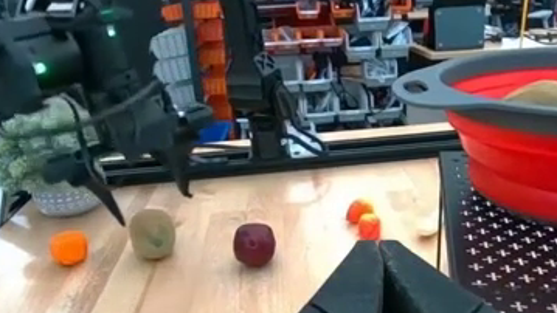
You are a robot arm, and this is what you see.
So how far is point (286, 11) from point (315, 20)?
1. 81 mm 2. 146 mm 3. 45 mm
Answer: 2. 146 mm
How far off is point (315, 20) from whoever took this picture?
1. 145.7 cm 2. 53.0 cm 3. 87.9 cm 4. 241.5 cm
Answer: 4. 241.5 cm
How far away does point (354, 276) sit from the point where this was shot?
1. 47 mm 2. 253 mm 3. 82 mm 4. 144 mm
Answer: 3. 82 mm
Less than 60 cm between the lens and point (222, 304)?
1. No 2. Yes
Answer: 2. Yes
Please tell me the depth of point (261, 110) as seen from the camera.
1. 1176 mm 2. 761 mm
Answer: 2. 761 mm
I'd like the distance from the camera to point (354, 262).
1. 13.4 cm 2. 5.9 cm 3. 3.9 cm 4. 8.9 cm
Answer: 4. 8.9 cm
